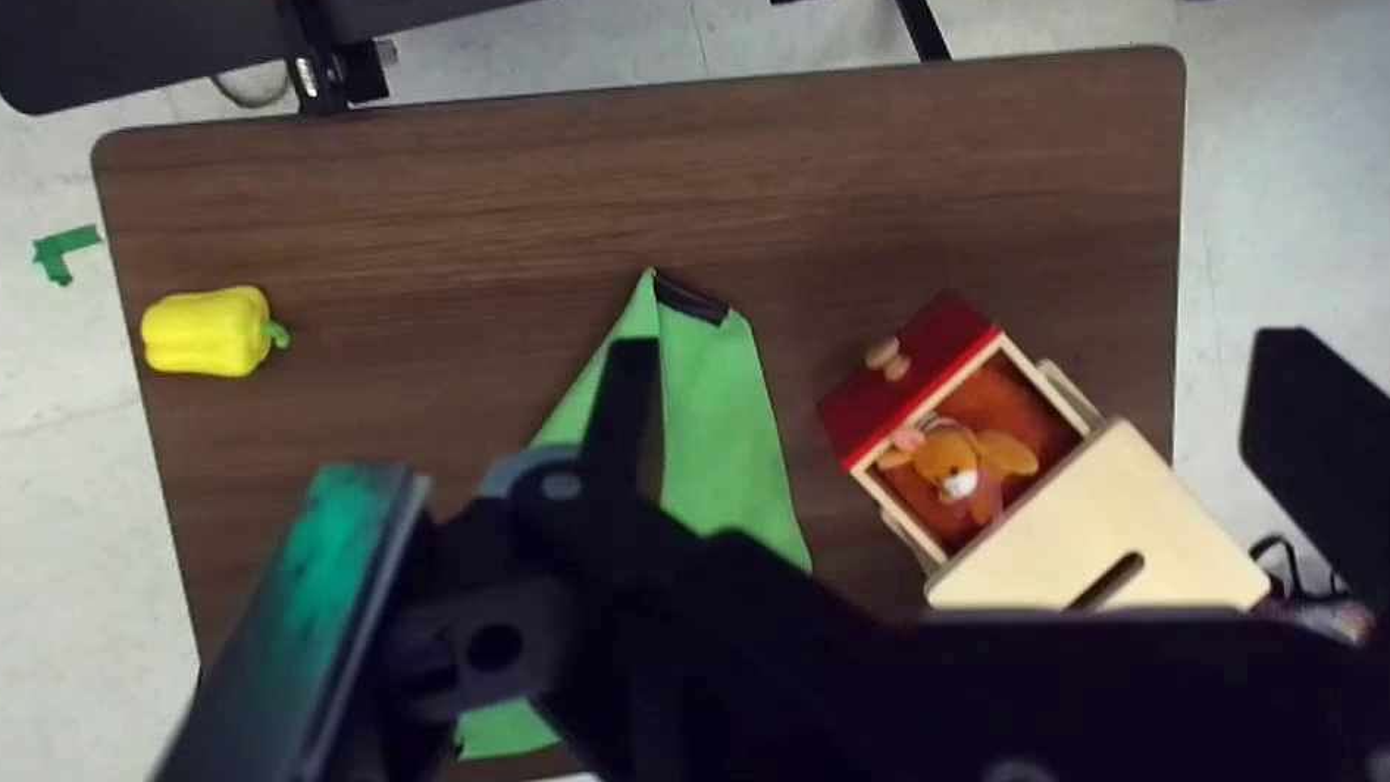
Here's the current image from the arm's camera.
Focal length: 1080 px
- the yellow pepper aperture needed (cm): 4.9
